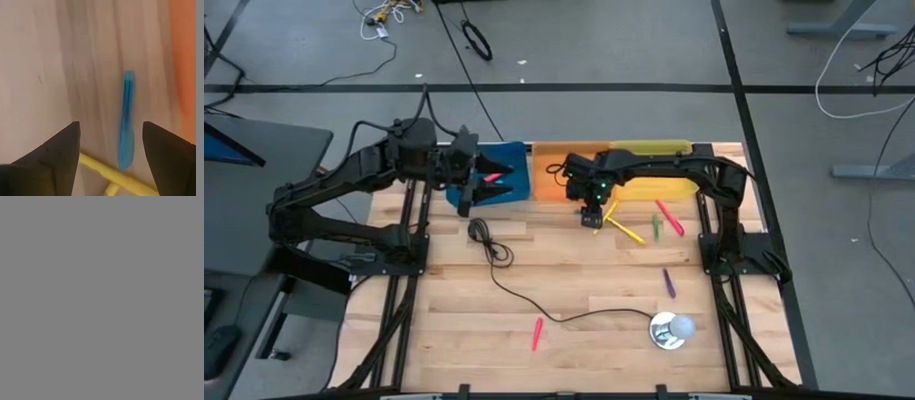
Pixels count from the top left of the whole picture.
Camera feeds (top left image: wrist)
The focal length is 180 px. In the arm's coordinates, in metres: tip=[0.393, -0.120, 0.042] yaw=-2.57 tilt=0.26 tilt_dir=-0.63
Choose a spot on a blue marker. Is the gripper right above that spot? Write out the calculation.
Blue marker: pixel (126, 119)
Where the gripper would land: (112, 112)
Gap right in the picture ≈ 0.012 m
Gap up in the picture ≈ -0.007 m
Picture right, in the arm's axes = (cos(yaw), sin(yaw)) = (cos(-2.57), sin(-2.57)) = (-0.841, -0.541)
Picture up, in the arm's axes = (-sin(yaw), cos(yaw)) = (0.541, -0.841)
Move = gap right × picture right + gap up × picture up = 0.012 × (-0.841, -0.541) + (-0.007) × (0.541, -0.841) = (-0.014, -0.001) m
Target = tip + move = (0.393, -0.120) + (-0.014, -0.001) = (0.379, -0.121) m
Distance to move = √((-0.014)² + (-0.001)²) = 0.014 m
Lined up (within 0.02 m)? 0.014 < 0.02, so yes
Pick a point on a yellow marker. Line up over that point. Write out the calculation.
Yellow marker: pixel (114, 175)
Where the gripper would land: (112, 112)
Gap right in the picture ≈ 0.002 m
Gap up in the picture ≈ -0.061 m
Picture right, in the arm's axes = (cos(yaw), sin(yaw)) = (cos(-2.57), sin(-2.57)) = (-0.841, -0.541)
Picture up, in the arm's axes = (-sin(yaw), cos(yaw)) = (0.541, -0.841)
Move = gap right × picture right + gap up × picture up = 0.002 × (-0.841, -0.541) + (-0.061) × (0.541, -0.841) = (-0.035, 0.050) m
Target = tip + move = (0.393, -0.120) + (-0.035, 0.050) = (0.358, -0.070) m
Distance to move = √((-0.035)² + 0.050²) = 0.061 m
Lined up before the move (within 0.02 m)? 0.061 ≥ 0.02, so no
